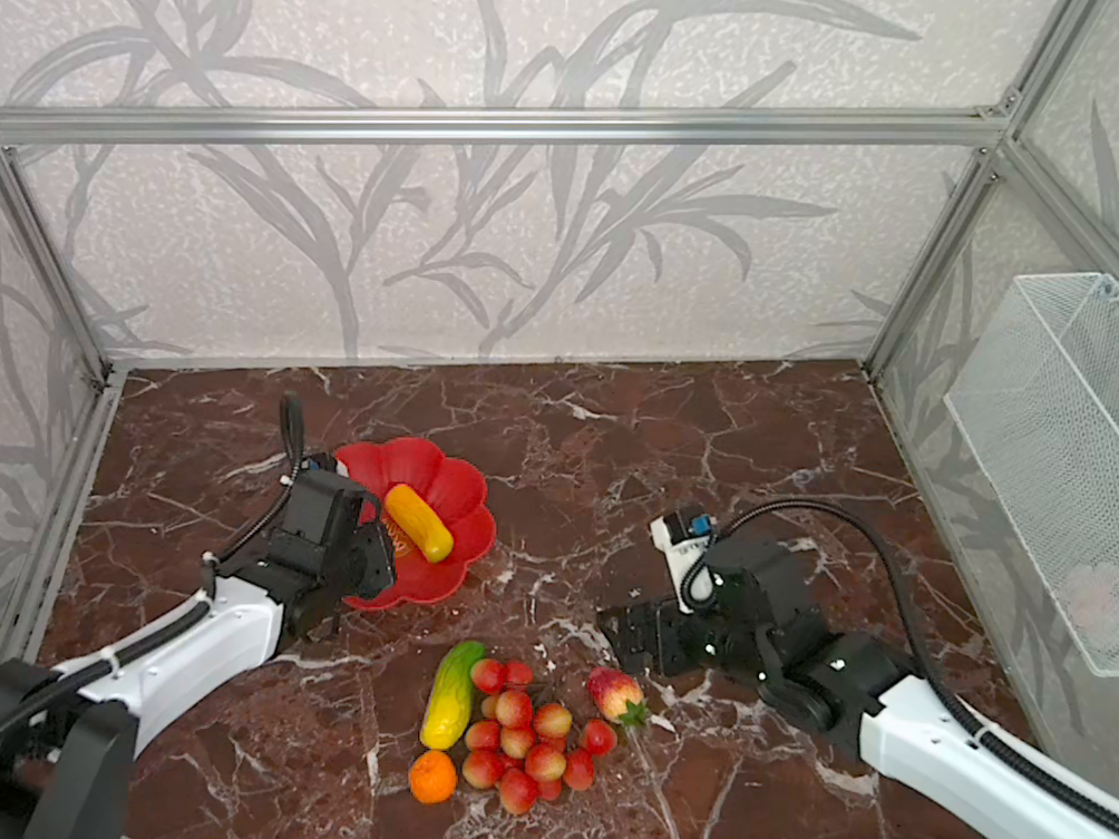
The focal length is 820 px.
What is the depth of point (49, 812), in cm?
43.6
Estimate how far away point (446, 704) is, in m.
0.864
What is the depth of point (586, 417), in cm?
118.0
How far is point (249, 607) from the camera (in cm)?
60.6
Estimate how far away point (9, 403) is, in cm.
105.6
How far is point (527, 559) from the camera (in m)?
1.030
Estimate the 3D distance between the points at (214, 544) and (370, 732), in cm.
32.0
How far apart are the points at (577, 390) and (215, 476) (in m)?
0.530
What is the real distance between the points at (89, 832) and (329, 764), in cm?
44.3
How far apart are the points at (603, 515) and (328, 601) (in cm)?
48.1
